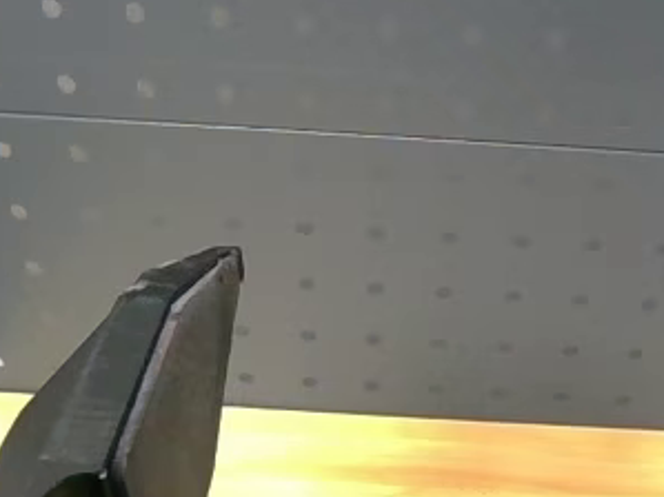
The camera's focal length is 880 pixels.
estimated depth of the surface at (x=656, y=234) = 27.8 centimeters.
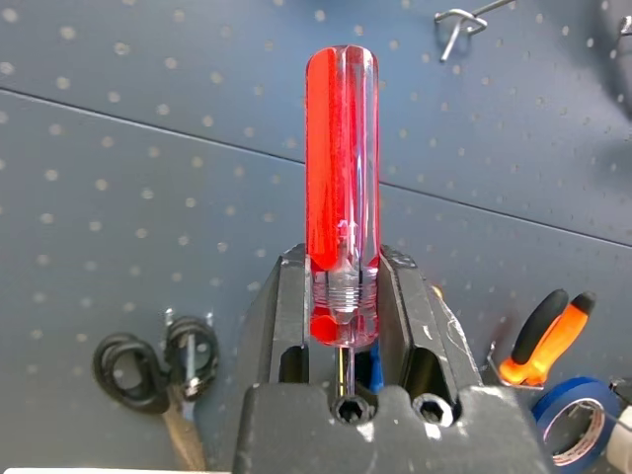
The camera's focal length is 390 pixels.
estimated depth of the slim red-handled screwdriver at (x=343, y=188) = 11.1 centimeters.
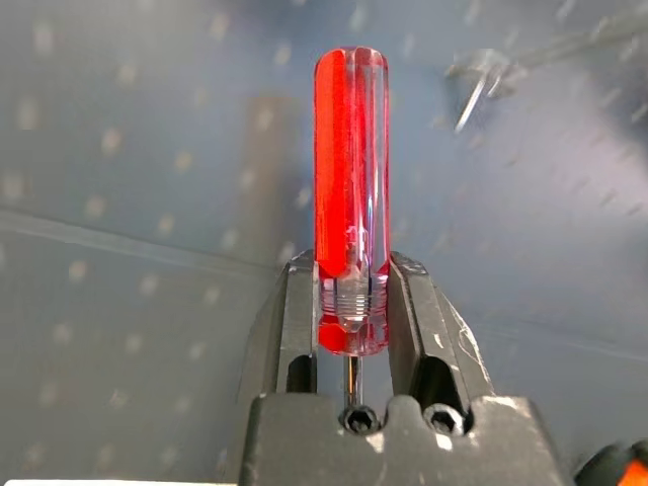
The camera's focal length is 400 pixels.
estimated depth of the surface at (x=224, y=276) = 16.1 centimeters.
